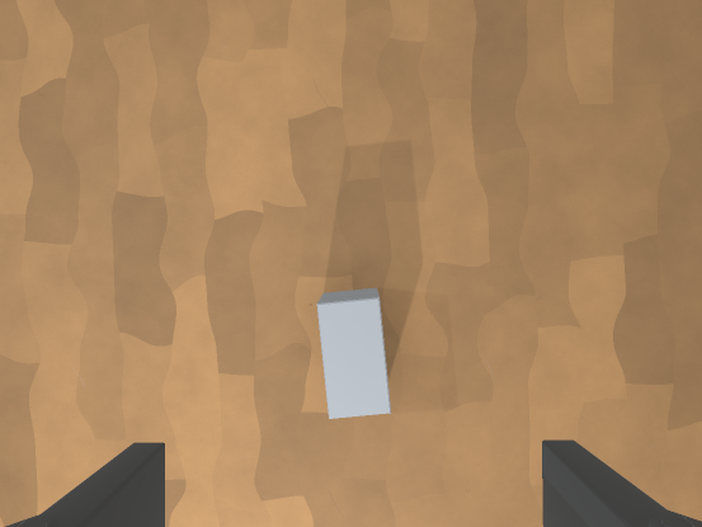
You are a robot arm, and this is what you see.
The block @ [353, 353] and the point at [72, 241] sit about 25.9 cm from each other.
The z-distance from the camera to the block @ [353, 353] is 35.6 cm.
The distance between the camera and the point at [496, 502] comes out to 42.6 cm.
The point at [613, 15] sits 39.9 cm from the camera.
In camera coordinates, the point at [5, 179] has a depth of 41.7 cm.
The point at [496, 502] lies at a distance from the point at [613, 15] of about 41.7 cm.
